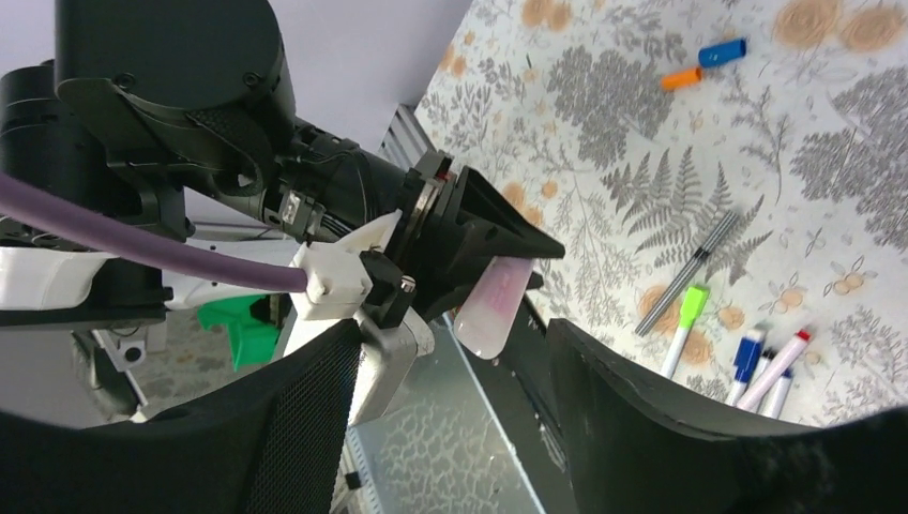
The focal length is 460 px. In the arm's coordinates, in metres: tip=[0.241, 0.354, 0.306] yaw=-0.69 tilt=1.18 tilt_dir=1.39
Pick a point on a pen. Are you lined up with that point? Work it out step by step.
Pen: pixel (752, 342)
Going straight down, the gripper lands at: (770, 302)
Gap right in the image: about -0.008 m
Gap up in the image: about -0.029 m
Image right, in the arm's axes = (cos(yaw), sin(yaw)) = (cos(-0.69), sin(-0.69)) = (0.771, -0.637)
Image up, in the arm's axes = (-sin(yaw), cos(yaw)) = (0.637, 0.771)
Move = gap right * image right + gap up * image up = -0.008 * (0.771, -0.637) + (-0.029) * (0.637, 0.771) = (-0.025, -0.017) m
New position = tip + move = (0.241, 0.354) + (-0.025, -0.017) = (0.216, 0.337) m
Distance to move = sqrt((-0.025)^2 + (-0.017)^2) = 0.030 m
Lined up (within 0.02 m)? 0.030 >= 0.02, so no
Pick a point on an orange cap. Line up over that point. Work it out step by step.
Orange cap: pixel (682, 79)
Going straight down, the gripper lands at: (770, 302)
Gap right in the image: about -0.053 m
Gap up in the image: about 0.187 m
Image right, in the arm's axes = (cos(yaw), sin(yaw)) = (cos(-0.69), sin(-0.69)) = (0.771, -0.637)
Image up, in the arm's axes = (-sin(yaw), cos(yaw)) = (0.637, 0.771)
Move = gap right * image right + gap up * image up = -0.053 * (0.771, -0.637) + 0.187 * (0.637, 0.771) = (0.078, 0.178) m
New position = tip + move = (0.241, 0.354) + (0.078, 0.178) = (0.319, 0.532) m
Distance to move = sqrt(0.078^2 + 0.178^2) = 0.194 m
Lined up before moving (within 0.02 m)? 0.194 >= 0.02, so no
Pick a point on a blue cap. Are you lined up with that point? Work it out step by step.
Blue cap: pixel (729, 50)
Going straight down, the gripper lands at: (770, 302)
Gap right in the image: about -0.013 m
Gap up in the image: about 0.194 m
Image right, in the arm's axes = (cos(yaw), sin(yaw)) = (cos(-0.69), sin(-0.69)) = (0.771, -0.637)
Image up, in the arm's axes = (-sin(yaw), cos(yaw)) = (0.637, 0.771)
Move = gap right * image right + gap up * image up = -0.013 * (0.771, -0.637) + 0.194 * (0.637, 0.771) = (0.114, 0.158) m
New position = tip + move = (0.241, 0.354) + (0.114, 0.158) = (0.355, 0.512) m
Distance to move = sqrt(0.114^2 + 0.158^2) = 0.195 m
Lined up (within 0.02 m)? 0.195 >= 0.02, so no
